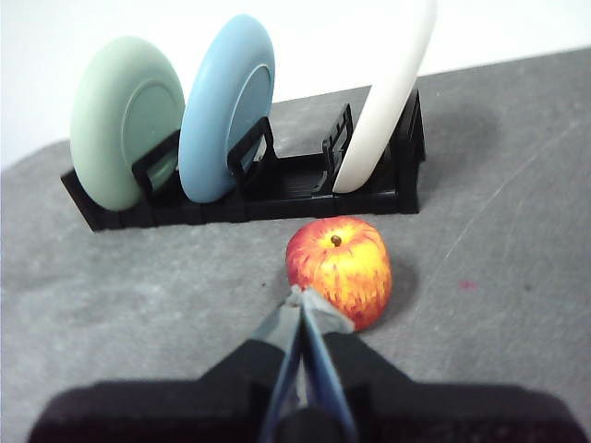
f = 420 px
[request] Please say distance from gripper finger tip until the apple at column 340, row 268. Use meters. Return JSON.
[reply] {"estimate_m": 0.116}
